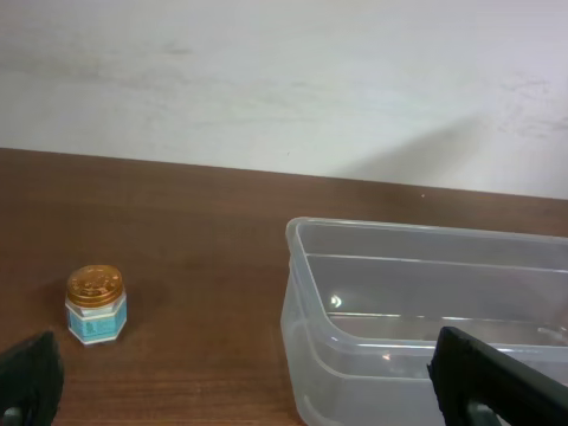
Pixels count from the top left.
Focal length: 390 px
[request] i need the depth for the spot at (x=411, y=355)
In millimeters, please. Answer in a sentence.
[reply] The picture puts the spot at (x=411, y=355) at a depth of 225 mm.
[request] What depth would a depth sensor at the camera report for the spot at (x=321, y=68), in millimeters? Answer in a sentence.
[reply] The camera sees the spot at (x=321, y=68) at a depth of 579 mm.
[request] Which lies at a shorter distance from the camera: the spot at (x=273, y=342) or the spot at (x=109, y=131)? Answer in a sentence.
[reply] Of the spot at (x=273, y=342) and the spot at (x=109, y=131), nearest the camera position is the spot at (x=273, y=342).
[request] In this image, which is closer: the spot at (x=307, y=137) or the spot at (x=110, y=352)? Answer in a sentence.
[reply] For the spot at (x=307, y=137) versus the spot at (x=110, y=352), closer to the camera is the spot at (x=110, y=352).
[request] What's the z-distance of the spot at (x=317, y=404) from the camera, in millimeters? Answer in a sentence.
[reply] Relative to the camera, the spot at (x=317, y=404) sits at a depth of 268 mm.
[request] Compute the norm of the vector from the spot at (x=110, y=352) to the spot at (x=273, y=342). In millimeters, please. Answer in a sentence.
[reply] A straight line from the spot at (x=110, y=352) to the spot at (x=273, y=342) would be 130 mm long.
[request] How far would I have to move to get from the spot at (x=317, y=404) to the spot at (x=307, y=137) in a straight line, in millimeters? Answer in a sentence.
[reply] The segment joining the spot at (x=317, y=404) and the spot at (x=307, y=137) has a length of 442 mm.
